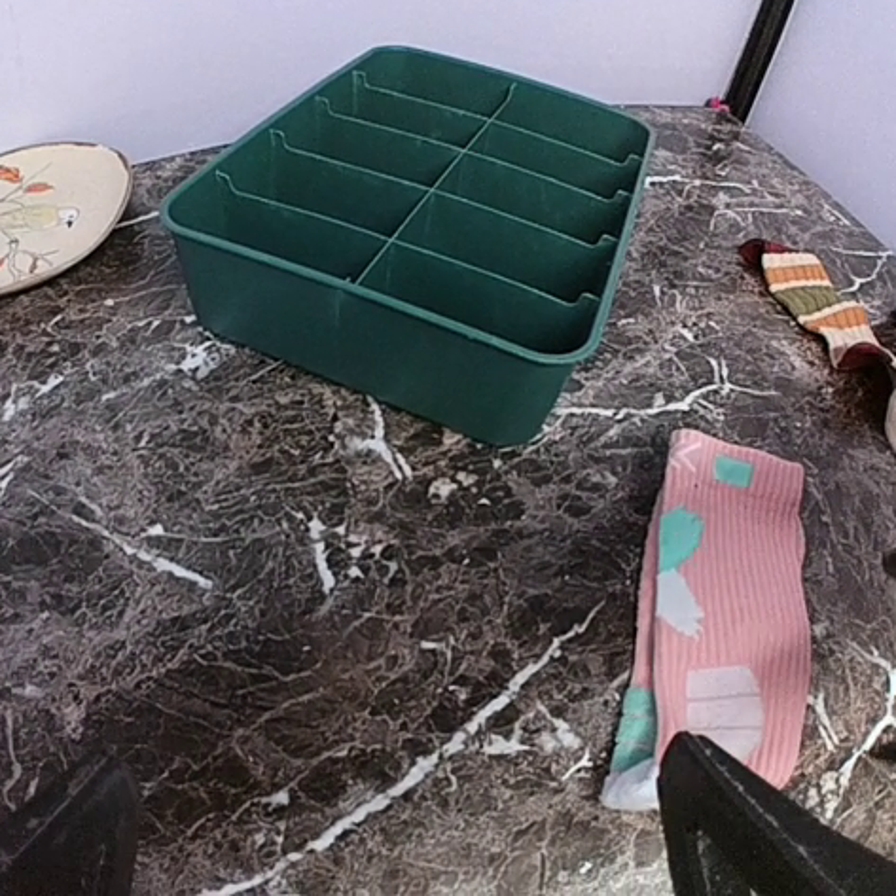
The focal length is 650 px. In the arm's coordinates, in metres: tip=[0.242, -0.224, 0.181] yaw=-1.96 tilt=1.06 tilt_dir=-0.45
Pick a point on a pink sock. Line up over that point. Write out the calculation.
Pink sock: at (724, 626)
Going straight down, the gripper lands at: (351, 831)
Offset right in the image ≈ 0.171 m
Offset up in the image ≈ 0.080 m
Image right, in the arm's axes = (cos(yaw), sin(yaw)) = (cos(-1.96), sin(-1.96)) = (-0.379, -0.925)
Image up, in the arm's axes = (-sin(yaw), cos(yaw)) = (0.925, -0.379)
Move = offset right * image right + offset up * image up = 0.171 * (-0.379, -0.925) + 0.080 * (0.925, -0.379) = (0.009, -0.188) m
New position = tip + move = (0.242, -0.224) + (0.009, -0.188) = (0.251, -0.412) m
Distance to move = sqrt(0.009^2 + (-0.188)^2) = 0.188 m
Lined up already (within 0.02 m)? 0.188 >= 0.02, so no
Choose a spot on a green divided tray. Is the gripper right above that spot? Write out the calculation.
Green divided tray: at (412, 237)
Going straight down, the gripper lands at: (351, 831)
Offset right in the image ≈ 0.024 m
Offset up in the image ≈ 0.295 m
Image right, in the arm's axes = (cos(yaw), sin(yaw)) = (cos(-1.96), sin(-1.96)) = (-0.379, -0.925)
Image up, in the arm's axes = (-sin(yaw), cos(yaw)) = (0.925, -0.379)
Move = offset right * image right + offset up * image up = 0.024 * (-0.379, -0.925) + 0.295 * (0.925, -0.379) = (0.264, -0.134) m
New position = tip + move = (0.242, -0.224) + (0.264, -0.134) = (0.506, -0.358) m
Distance to move = sqrt(0.264^2 + (-0.134)^2) = 0.296 m
Lined up (within 0.02 m)? 0.296 >= 0.02, so no
